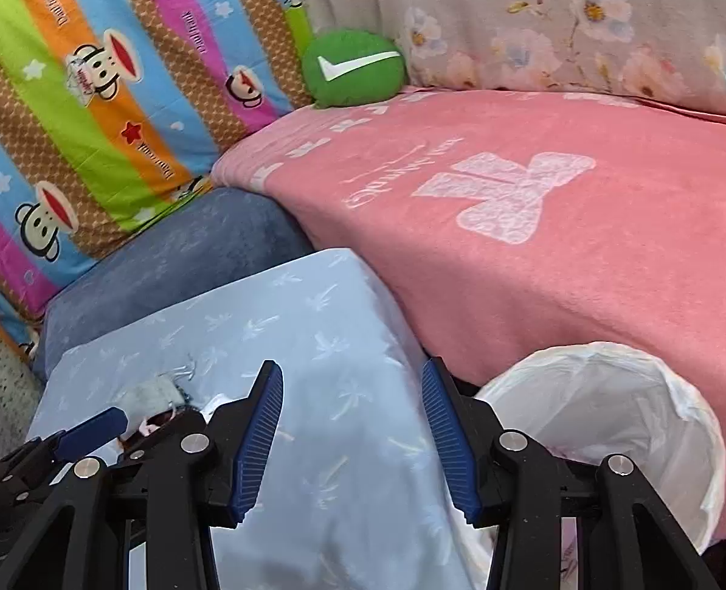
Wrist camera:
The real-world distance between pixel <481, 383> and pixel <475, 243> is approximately 21.1 centimetres.
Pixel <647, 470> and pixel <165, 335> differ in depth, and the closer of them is pixel <647, 470>.
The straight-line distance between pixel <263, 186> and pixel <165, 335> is 46.3 centimetres.
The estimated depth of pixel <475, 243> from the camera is 44.0 centimetres.
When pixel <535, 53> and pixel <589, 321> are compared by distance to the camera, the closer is pixel <589, 321>.
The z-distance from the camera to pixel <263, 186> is 86.5 centimetres.
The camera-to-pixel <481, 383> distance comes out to 52.2 centimetres.
